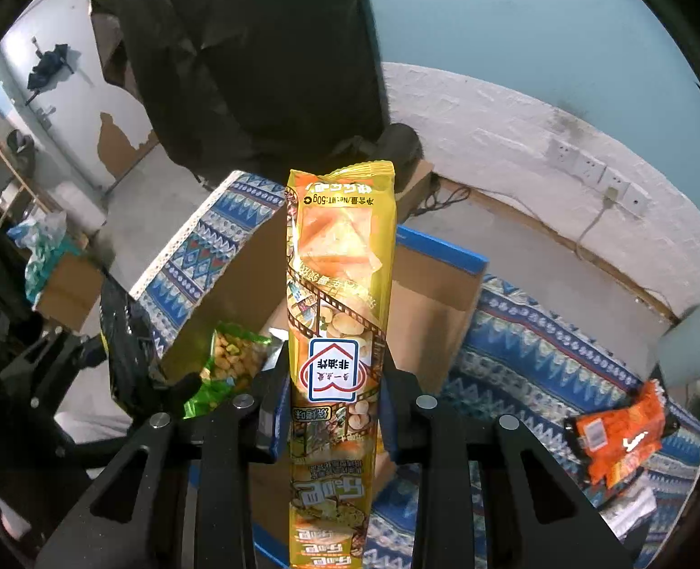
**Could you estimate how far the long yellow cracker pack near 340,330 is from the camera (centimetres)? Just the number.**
9.2

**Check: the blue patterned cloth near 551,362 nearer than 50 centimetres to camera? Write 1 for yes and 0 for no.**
1

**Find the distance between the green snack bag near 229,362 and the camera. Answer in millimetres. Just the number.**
242

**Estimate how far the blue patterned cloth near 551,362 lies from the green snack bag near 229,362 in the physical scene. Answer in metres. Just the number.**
0.342

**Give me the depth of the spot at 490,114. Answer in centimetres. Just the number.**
55.2

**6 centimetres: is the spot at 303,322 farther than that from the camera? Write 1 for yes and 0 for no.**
1

